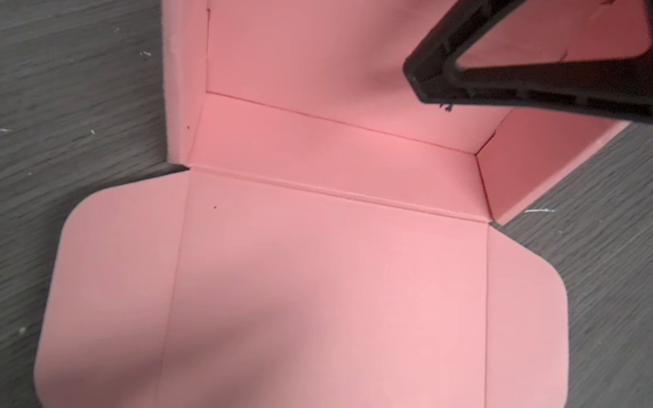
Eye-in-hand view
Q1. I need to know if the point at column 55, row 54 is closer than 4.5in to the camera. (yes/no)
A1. No

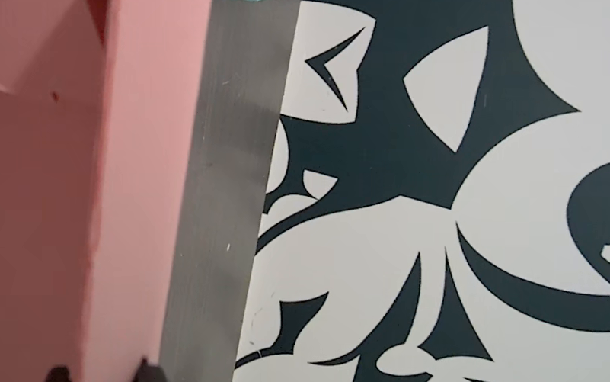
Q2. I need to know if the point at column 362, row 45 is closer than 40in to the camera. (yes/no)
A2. Yes

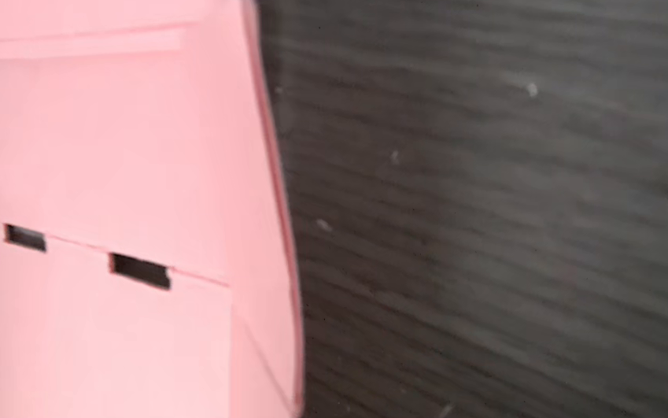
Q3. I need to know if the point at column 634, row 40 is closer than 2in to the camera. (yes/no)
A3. No

